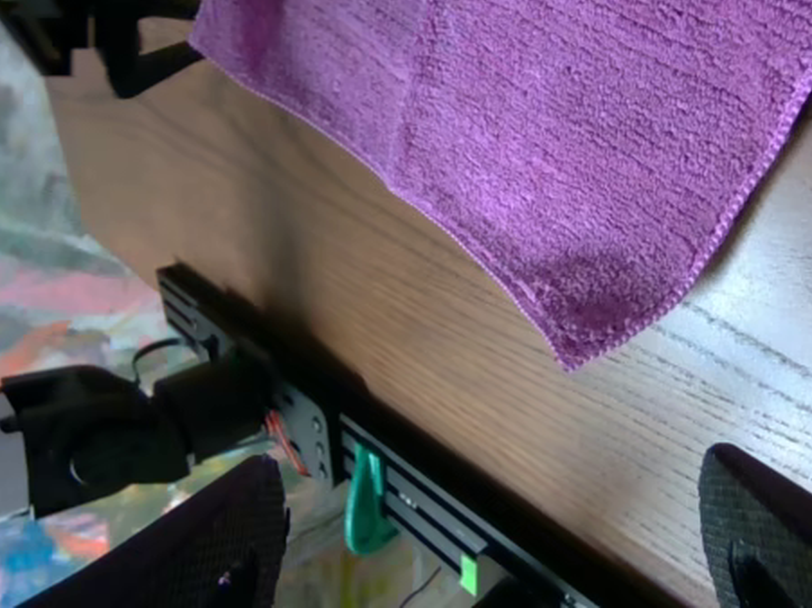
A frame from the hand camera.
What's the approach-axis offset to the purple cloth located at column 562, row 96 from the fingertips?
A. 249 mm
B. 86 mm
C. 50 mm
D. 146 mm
D. 146 mm
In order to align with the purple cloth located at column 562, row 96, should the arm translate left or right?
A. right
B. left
A. right
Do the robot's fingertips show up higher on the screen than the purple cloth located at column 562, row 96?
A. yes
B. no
B. no
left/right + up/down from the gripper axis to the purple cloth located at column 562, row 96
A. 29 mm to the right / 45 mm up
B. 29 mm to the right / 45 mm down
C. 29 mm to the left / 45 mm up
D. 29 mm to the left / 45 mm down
A. 29 mm to the right / 45 mm up
